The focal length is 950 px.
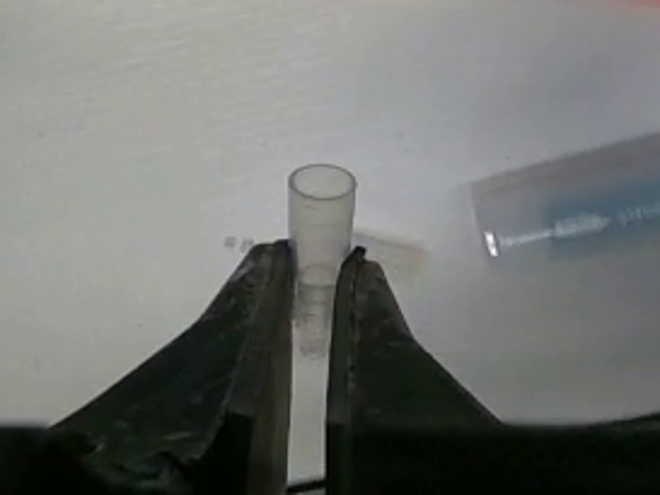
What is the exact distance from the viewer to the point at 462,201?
27.7 cm

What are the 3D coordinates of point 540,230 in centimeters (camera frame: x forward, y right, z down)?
(26.8, 6.0, -0.5)

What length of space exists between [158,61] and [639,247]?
5.90 inches

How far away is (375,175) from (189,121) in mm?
56

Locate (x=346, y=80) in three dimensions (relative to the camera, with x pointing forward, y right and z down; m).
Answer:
(0.266, 0.005, -0.047)

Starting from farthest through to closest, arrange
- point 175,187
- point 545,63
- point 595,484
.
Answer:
1. point 175,187
2. point 545,63
3. point 595,484

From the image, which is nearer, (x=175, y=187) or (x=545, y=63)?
(x=545, y=63)

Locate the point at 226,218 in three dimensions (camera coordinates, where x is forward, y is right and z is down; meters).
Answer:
(0.284, -0.031, -0.009)

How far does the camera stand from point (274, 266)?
0.13m

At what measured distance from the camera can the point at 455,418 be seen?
0.08 m

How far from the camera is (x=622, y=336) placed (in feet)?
0.95

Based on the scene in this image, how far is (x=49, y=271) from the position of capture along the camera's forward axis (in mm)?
295

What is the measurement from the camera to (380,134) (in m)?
0.27

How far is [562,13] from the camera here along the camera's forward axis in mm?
255

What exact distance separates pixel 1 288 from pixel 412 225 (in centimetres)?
12.9

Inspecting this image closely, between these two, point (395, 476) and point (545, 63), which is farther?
point (545, 63)

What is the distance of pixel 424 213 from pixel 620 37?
75 millimetres

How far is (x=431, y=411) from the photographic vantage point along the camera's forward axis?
0.08 m

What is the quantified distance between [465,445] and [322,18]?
237 mm

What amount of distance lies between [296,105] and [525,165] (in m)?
0.07

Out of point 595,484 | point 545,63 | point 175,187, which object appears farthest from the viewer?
point 175,187

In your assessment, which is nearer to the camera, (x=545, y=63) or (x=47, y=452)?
(x=47, y=452)

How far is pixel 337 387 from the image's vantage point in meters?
0.09
